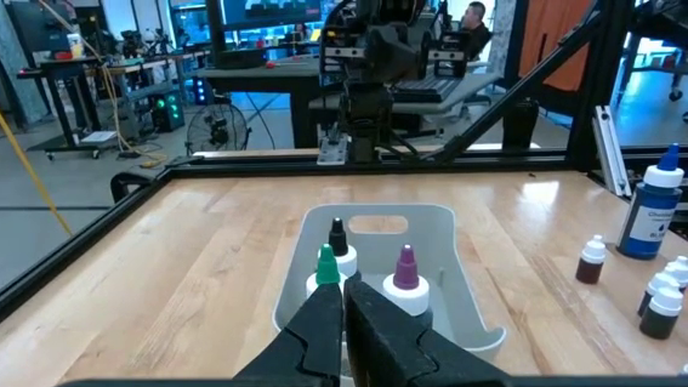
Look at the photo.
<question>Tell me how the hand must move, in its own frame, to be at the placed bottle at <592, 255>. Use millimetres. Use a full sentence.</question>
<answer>The hand-frame displacement from the fingertips to the placed bottle at <592, 255> is 273 mm right, 105 mm down and 251 mm forward.</answer>
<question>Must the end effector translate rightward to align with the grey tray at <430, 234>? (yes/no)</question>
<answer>Yes.</answer>
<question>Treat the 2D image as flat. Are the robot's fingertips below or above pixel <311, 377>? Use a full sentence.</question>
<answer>The robot's fingertips appear above pixel <311, 377> in the 2D image.</answer>
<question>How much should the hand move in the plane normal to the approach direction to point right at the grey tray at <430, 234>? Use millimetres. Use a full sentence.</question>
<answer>In the gripper's own frame, pointing the fingers straight at the grey tray at <430, 234> calls for a shift of 113 mm right and 86 mm down.</answer>
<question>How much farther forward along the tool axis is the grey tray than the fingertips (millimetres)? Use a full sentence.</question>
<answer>Only counting the approach direction, the grey tray is forward of the fingertip plane by 258 mm.</answer>
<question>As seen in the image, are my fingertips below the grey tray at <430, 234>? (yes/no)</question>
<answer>Yes.</answer>
